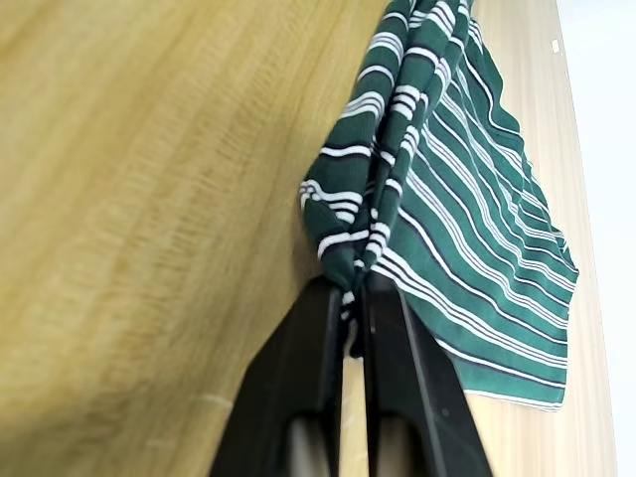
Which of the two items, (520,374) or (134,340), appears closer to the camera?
(134,340)

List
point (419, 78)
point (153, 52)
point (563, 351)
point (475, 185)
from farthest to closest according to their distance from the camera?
point (563, 351), point (475, 185), point (419, 78), point (153, 52)

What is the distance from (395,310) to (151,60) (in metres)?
0.098

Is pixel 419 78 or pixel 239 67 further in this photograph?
pixel 419 78

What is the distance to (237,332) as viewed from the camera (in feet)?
0.299

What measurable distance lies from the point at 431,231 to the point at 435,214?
1.1 centimetres

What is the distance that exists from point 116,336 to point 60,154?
1.92 inches

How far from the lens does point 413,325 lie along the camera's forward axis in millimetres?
69

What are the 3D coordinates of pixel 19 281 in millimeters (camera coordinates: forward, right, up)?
(69, -70, -5)

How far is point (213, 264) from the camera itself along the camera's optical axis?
90 mm

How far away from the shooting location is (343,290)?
8.6 centimetres

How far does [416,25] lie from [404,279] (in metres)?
0.131

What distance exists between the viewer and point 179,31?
0.092m

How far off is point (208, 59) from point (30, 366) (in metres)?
0.097

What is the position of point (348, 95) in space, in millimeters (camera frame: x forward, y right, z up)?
(139, 13, 75)

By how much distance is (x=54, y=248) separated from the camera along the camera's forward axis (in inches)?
2.92

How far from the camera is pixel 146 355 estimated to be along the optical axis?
0.267 feet

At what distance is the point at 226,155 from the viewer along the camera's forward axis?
9.6 cm

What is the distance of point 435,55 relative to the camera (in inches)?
5.91

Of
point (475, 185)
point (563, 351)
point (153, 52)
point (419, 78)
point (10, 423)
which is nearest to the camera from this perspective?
point (10, 423)

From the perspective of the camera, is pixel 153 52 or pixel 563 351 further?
pixel 563 351

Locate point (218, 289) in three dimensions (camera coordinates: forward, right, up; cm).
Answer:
(9.0, -3.1, -0.9)

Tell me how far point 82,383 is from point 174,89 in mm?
85
